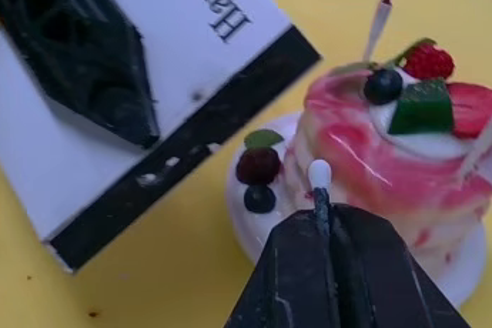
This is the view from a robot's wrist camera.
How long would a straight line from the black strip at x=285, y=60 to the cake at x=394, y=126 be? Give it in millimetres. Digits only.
78

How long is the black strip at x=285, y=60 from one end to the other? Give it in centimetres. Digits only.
8.4

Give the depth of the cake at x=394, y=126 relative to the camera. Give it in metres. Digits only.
0.204

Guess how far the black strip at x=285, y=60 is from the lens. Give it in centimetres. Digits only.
13.8

